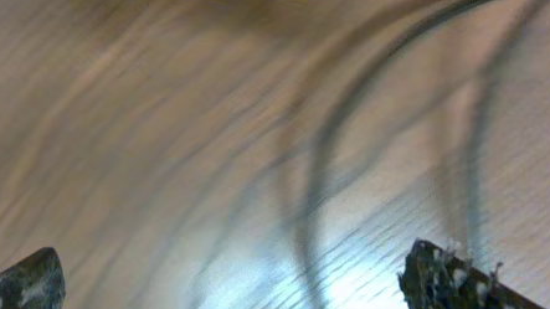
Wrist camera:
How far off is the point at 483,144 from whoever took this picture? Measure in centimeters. Approximately 17.5 cm
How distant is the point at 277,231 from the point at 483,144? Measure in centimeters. Approximately 9.2 cm
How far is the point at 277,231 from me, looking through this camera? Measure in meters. Approximately 0.179 m
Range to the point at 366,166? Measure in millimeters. Approximately 174 mm
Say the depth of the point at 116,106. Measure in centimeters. Approximately 16.3 cm
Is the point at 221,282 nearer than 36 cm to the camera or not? Yes
